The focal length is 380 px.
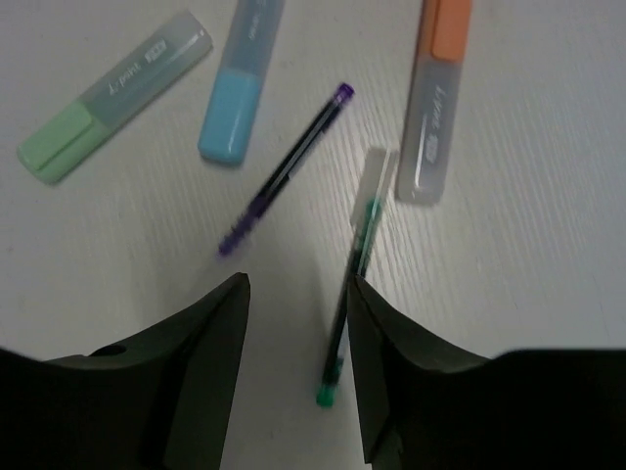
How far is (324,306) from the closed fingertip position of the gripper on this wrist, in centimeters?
6.4

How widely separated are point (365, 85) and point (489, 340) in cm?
15.6

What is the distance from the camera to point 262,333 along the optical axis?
20.9 cm

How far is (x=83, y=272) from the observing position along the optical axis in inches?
8.19

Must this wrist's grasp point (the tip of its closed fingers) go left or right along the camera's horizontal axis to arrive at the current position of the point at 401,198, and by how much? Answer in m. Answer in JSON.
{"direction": "right", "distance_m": 0.053}

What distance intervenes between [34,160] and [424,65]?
0.205 meters

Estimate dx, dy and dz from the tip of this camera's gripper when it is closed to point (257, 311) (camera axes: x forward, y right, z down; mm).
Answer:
(59, -24, 22)

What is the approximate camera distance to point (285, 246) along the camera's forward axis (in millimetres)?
209

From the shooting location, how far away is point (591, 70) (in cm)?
21.0

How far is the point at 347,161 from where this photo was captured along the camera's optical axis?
0.686 ft

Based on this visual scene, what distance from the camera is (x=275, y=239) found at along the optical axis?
0.685 feet

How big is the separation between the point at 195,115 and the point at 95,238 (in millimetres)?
87

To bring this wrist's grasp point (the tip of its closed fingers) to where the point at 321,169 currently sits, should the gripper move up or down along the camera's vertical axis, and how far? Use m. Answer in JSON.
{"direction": "up", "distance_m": 0.055}

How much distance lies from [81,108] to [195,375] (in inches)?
7.00

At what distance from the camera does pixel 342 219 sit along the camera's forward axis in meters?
0.209

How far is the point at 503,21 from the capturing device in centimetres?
21.0

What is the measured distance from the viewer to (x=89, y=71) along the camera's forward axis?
207 millimetres

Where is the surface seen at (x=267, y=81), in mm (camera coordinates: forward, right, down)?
(209, -25, -87)

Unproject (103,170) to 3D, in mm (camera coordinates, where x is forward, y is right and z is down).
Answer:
(208, -115, -38)

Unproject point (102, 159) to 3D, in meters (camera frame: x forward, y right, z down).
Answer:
(0.208, -0.116, -0.045)

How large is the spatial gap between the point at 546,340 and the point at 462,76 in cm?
15.3

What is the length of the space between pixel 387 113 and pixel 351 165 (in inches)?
1.39
